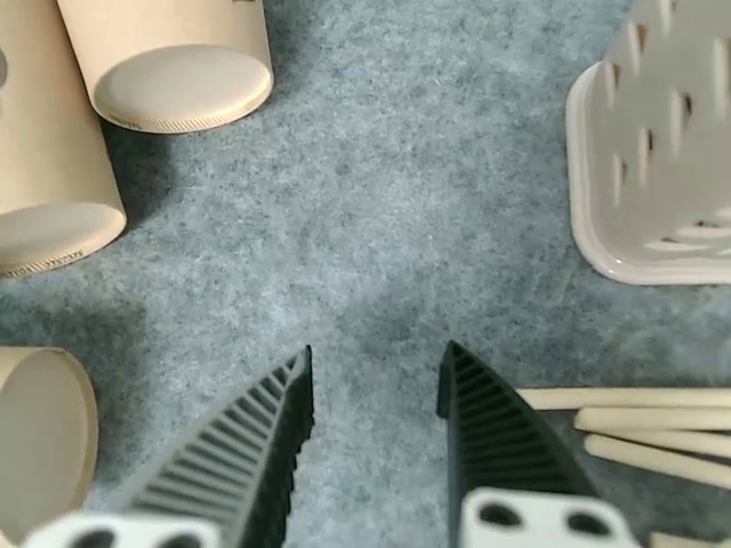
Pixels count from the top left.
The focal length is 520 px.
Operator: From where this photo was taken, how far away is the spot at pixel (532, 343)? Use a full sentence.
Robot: In this image, the depth of the spot at pixel (532, 343) is roughly 0.152 m.
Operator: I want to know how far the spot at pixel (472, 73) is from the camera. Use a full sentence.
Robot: The distance between the lens and the spot at pixel (472, 73) is 0.158 m.
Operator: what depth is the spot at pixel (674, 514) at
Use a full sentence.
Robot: The distance from the camera to the spot at pixel (674, 514) is 0.141 m.
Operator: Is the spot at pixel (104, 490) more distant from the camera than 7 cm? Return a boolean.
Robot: True
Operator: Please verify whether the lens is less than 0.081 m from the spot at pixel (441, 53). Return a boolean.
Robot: False
